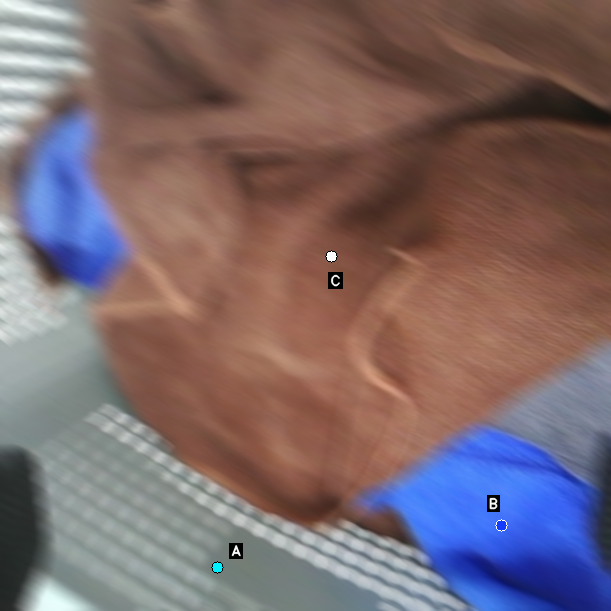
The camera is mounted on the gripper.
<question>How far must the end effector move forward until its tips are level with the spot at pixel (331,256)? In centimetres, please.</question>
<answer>~16.6 cm</answer>
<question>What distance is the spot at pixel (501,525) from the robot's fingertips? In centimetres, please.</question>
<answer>~18.8 cm</answer>
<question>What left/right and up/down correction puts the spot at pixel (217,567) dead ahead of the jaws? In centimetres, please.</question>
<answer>left by 3.7 cm and down by 12.5 cm</answer>
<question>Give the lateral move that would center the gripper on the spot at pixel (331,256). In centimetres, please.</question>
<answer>right by 0.9 cm</answer>
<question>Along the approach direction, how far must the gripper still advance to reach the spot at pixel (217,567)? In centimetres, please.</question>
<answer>~12.7 cm</answer>
